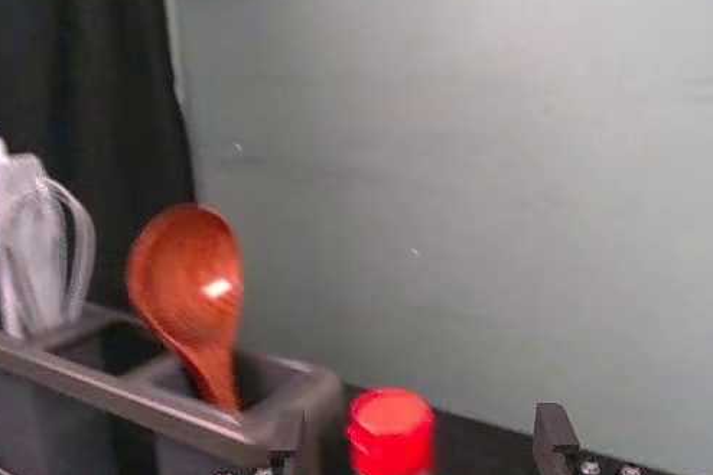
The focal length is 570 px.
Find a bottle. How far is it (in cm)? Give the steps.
Pixel: (390, 430)
Opposite edges: (354, 468), (432, 467)
Span in the image = √((432 - 354)² + (468 - 467)²) = 78 px
Actual span ≈ 2.9 cm
Distance from the camera = focal length · actual span / span in the image = 570 · 2.9 / 78 = 21.2 cm
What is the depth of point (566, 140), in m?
0.700
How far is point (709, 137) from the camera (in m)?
0.627
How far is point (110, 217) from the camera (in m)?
0.946
